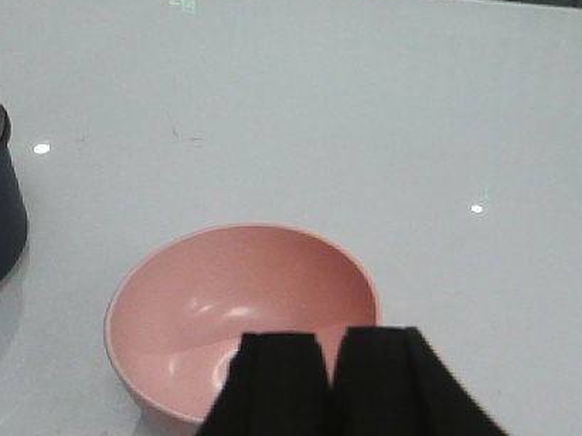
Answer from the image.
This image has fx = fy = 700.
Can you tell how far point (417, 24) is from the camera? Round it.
78 cm.

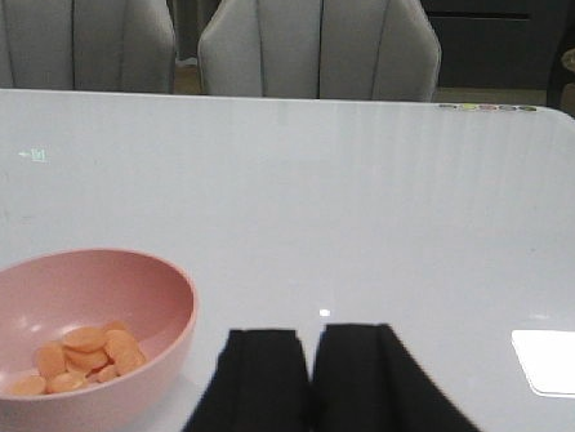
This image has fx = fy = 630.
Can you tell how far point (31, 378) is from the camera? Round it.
36 cm.

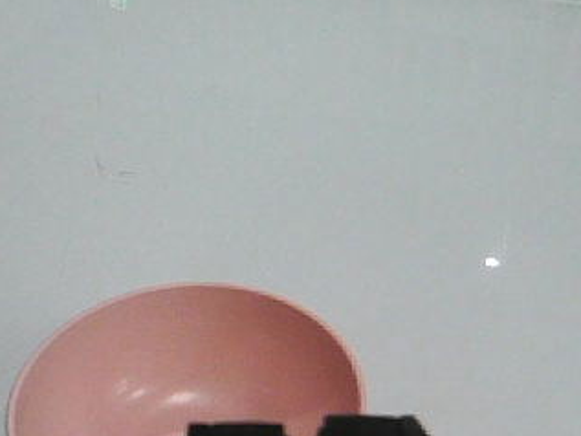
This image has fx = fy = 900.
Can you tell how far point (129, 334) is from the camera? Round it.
38 cm.

